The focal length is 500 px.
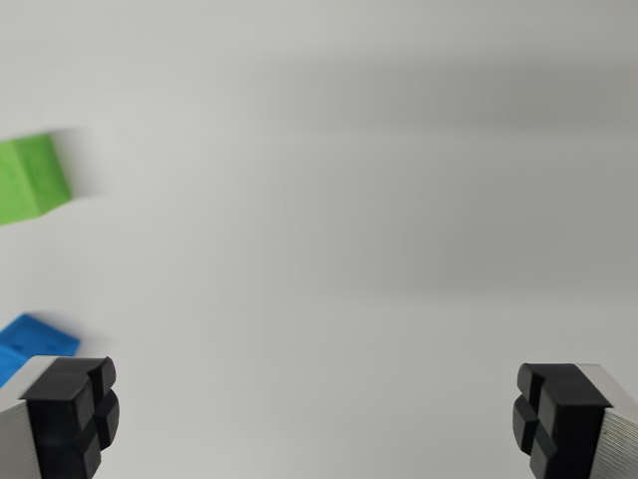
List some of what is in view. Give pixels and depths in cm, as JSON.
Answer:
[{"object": "blue cube", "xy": [32, 344], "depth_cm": 41.1}, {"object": "green cube", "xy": [30, 180], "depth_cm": 35.3}]

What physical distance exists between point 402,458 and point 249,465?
146 mm

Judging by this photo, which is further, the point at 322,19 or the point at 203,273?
the point at 203,273

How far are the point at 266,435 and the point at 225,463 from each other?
50 mm

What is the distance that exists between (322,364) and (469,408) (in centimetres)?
14.6

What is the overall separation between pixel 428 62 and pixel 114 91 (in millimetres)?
238

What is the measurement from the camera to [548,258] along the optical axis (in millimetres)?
435

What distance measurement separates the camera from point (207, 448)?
0.477 m

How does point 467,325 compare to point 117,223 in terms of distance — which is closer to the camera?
point 117,223

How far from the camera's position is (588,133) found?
40.5cm

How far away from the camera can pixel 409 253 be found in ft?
1.407

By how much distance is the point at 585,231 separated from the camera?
0.429m

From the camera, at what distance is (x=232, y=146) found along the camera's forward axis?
39.7 centimetres

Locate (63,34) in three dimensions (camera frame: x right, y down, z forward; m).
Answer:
(-0.192, -0.150, 0.370)

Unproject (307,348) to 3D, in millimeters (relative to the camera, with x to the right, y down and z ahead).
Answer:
(-17, 96, 451)

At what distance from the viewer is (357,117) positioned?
394 mm

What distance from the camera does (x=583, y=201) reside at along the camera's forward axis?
421 millimetres

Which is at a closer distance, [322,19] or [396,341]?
[322,19]
